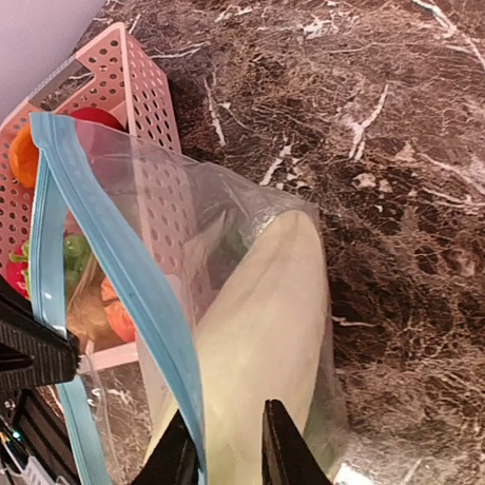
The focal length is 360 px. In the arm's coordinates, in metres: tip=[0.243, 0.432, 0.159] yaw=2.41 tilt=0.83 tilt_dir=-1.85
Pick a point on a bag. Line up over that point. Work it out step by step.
Bag: pixel (211, 258)
Spot straight below the gripper: (327, 369)
Error right in the image ~ -0.076 m
Error up in the image ~ 0.077 m
Image right, in the arm's axes = (cos(yaw), sin(yaw)) = (cos(2.41), sin(2.41)) = (-0.744, 0.668)
Image up, in the arm's axes = (-sin(yaw), cos(yaw)) = (-0.668, -0.744)
Move = error right * image right + error up * image up = -0.076 * (-0.744, 0.668) + 0.077 * (-0.668, -0.744) = (0.005, -0.108) m
New position = tip + move = (0.243, 0.432) + (0.005, -0.108) = (0.248, 0.324) m
Length of the move = sqrt(0.005**2 + (-0.108)**2) = 0.108 m
Lined up before the move (within 0.02 m)? 0.108 >= 0.02, so no
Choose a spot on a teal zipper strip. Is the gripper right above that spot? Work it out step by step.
Teal zipper strip: pixel (136, 276)
Spot straight below the gripper: (327, 369)
Error right in the image ~ -0.020 m
Error up in the image ~ 0.039 m
Image right, in the arm's axes = (cos(yaw), sin(yaw)) = (cos(2.41), sin(2.41)) = (-0.744, 0.668)
Image up, in the arm's axes = (-sin(yaw), cos(yaw)) = (-0.668, -0.744)
Move = error right * image right + error up * image up = -0.020 * (-0.744, 0.668) + 0.039 * (-0.668, -0.744) = (-0.011, -0.042) m
New position = tip + move = (0.243, 0.432) + (-0.011, -0.042) = (0.232, 0.390) m
Length of the move = sqrt((-0.011)**2 + (-0.042)**2) = 0.043 m
Lined up (within 0.02 m)? 0.043 >= 0.02, so no
